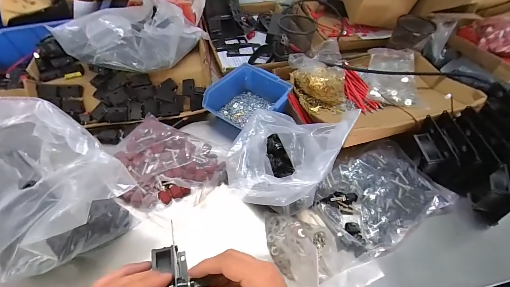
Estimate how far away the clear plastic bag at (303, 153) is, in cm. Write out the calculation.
Edge pixels: (230, 186), (359, 110)
True span ≈ 21.1 cm
Apparent span = √((359 − 230)² + (186 − 110)²) = 150 px
Focal length ≈ 250 px
Depth = focal length × true span ÷ apparent span = 250 × 21.1 ÷ 150 = 35.2 cm
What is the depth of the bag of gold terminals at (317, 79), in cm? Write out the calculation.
Edge pixels: (317, 45), (332, 109)
True span ≈ 14.0 cm
Apparent span = √((332 − 317)² + (109 − 45)²) = 66 px
Depth = focal length × true span ÷ apparent span = 250 × 14.0 ÷ 66 = 53.0 cm
